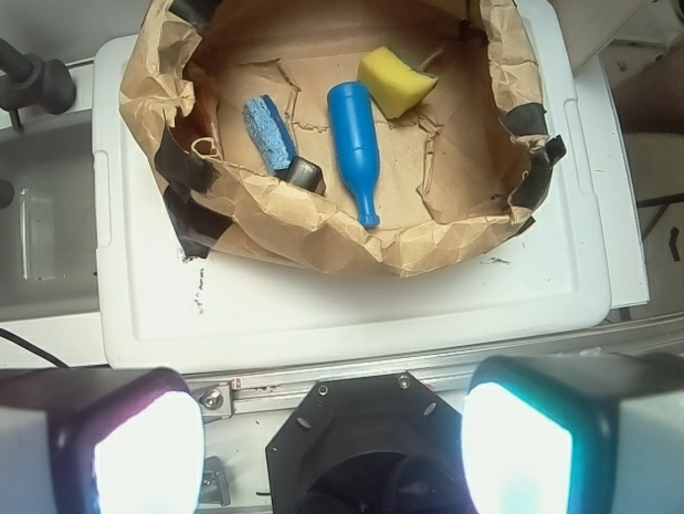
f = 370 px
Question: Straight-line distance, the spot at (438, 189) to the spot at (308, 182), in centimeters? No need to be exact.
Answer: 11 centimeters

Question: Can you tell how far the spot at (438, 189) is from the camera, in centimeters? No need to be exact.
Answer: 30 centimeters

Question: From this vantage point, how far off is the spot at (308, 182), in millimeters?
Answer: 263 millimeters

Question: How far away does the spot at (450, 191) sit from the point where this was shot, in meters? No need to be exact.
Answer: 0.30 meters

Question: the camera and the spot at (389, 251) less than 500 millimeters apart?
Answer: yes

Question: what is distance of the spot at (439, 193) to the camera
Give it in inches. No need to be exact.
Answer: 12 inches

